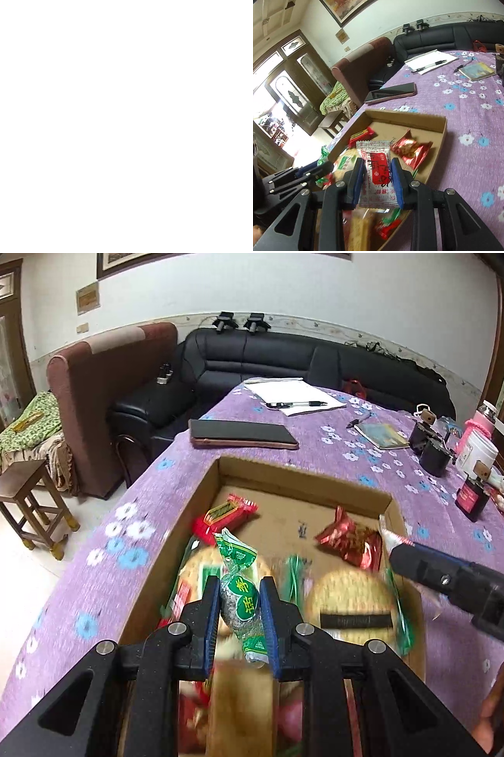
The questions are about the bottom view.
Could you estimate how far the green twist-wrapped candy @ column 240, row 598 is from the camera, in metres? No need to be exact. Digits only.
0.10

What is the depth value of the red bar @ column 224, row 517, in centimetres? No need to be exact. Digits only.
21

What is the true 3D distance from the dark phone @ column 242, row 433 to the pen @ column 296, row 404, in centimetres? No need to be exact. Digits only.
20

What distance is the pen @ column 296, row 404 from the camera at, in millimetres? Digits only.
467

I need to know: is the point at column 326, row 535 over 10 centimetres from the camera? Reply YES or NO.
YES

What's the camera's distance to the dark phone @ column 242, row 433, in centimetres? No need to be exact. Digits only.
34

